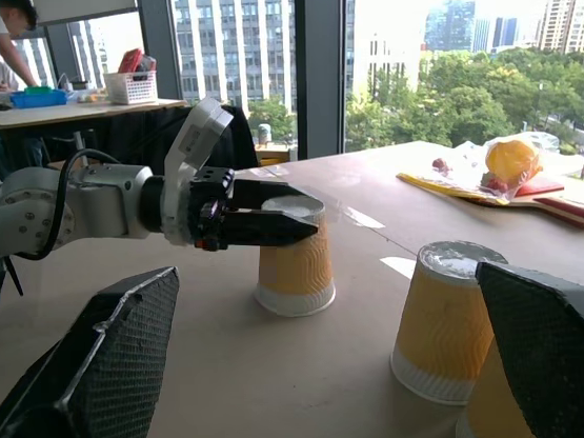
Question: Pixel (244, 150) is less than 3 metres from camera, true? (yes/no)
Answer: yes

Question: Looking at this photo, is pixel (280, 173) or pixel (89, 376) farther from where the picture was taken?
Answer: It's pixel (280, 173).

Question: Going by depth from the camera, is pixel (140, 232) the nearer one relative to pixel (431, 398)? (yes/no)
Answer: no

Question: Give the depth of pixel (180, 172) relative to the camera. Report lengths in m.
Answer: Pixel (180, 172) sits about 0.309 metres away.

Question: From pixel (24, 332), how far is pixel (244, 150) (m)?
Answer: About 0.822 metres.

